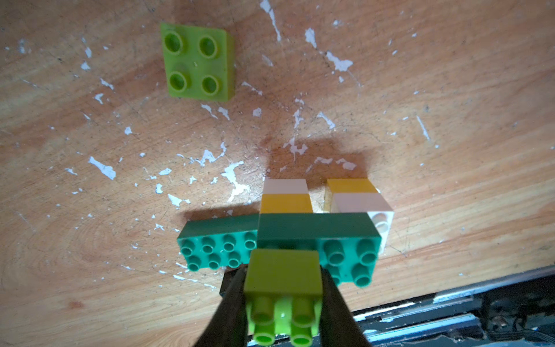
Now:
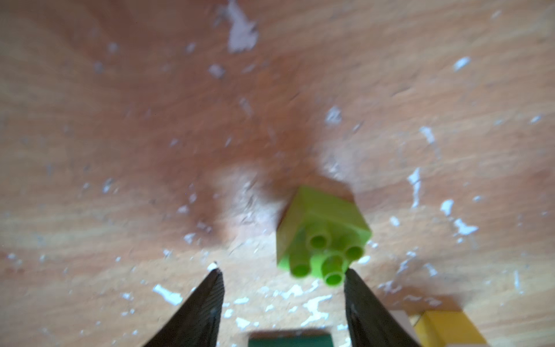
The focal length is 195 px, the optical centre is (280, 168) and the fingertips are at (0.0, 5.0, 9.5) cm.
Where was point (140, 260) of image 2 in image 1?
[69, 128]
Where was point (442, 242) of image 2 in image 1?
[324, 83]
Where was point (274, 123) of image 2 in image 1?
out of view
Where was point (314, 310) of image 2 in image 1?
[233, 181]
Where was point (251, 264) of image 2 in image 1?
[158, 126]
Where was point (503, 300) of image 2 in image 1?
[421, 158]
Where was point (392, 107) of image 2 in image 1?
out of view
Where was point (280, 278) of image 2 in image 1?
[189, 142]
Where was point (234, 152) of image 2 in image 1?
out of view
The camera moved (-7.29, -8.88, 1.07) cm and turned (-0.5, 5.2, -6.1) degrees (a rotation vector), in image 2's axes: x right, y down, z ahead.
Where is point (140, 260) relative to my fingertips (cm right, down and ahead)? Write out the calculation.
In image 1: (69, 128)
Lens distortion: small
Corrected for the turn = (69, 128) rotated by (0.5, -5.2, 6.1) degrees = (32, 96)
Parallax in y = 96 - 260 = -164 px
Pixels from centre = 96 - 168 = -72 px
Depth = (focal length * move down - pixels from centre * move ahead) / parallax = (195 * (-8.88) - (-72) * 1.07) / (-164) = (-1731.6 - (-77.04)) / (-164) = -1654.56 / (-164) = 10.1 cm
Right of the camera: about -7.3 cm
Down from the camera: about 4.5 cm
From the fingertips = (right, down, depth) - fingertips = (-7.3, 4.5, 10.1) - (0.0, 5.0, 9.5) = (-7.3, -0.5, 0.6) cm
If I closed now, would that point be between the fingertips? no
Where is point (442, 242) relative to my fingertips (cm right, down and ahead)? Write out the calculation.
In image 1: (324, 83)
Lens distortion: small
Corrected for the turn = (324, 83) rotated by (0.5, -5.2, 6.1) degrees = (315, 87)
Parallax in y = 87 - 242 = -155 px
Pixels from centre = 87 - 168 = -81 px
Depth = (focal length * move down - pixels from centre * move ahead) / parallax = (195 * (-8.88) - (-81) * 1.07) / (-155) = (-1731.6 - (-86.67)) / (-155) = -1644.93 / (-155) = 10.6 cm
Right of the camera: about 8.8 cm
Down from the camera: about 3.8 cm
From the fingertips = (right, down, depth) - fingertips = (8.8, 3.8, 10.6) - (0.0, 5.0, 9.5) = (8.8, -1.2, 1.1) cm
If I closed now, would that point be between the fingertips? no
